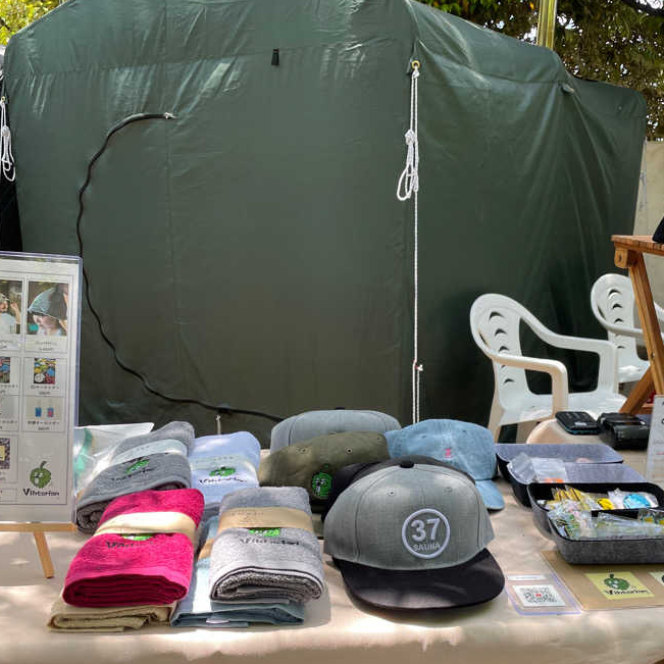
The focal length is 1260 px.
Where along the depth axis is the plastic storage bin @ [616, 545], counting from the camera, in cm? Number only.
144.0
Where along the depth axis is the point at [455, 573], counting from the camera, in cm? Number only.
137.0
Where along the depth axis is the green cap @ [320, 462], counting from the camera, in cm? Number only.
156.8
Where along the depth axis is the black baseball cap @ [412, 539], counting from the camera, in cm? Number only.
137.0
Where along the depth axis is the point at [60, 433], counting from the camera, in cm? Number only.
138.0
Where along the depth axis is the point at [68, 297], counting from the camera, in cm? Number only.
137.4
